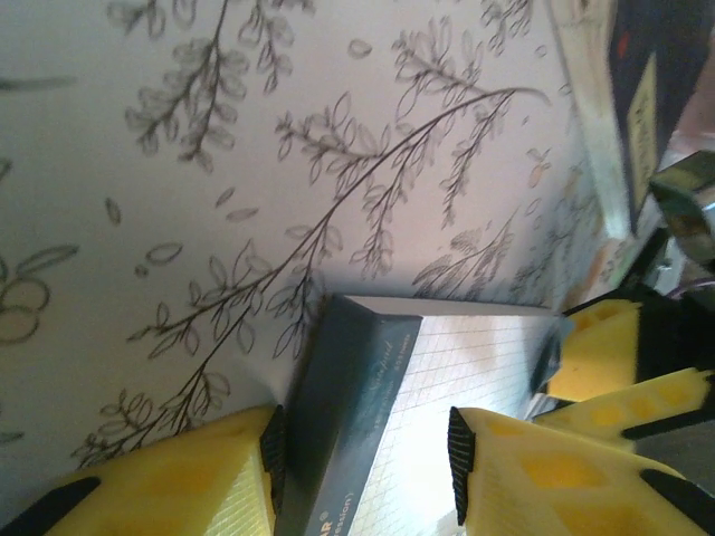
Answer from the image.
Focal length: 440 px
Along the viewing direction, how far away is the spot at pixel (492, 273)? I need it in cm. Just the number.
15.4
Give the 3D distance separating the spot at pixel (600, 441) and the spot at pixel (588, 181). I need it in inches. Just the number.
4.5
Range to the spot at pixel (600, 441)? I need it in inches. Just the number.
6.0
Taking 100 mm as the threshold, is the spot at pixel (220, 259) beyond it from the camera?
No
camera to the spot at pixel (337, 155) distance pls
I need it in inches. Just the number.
3.3
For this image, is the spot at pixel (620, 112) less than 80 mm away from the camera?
No
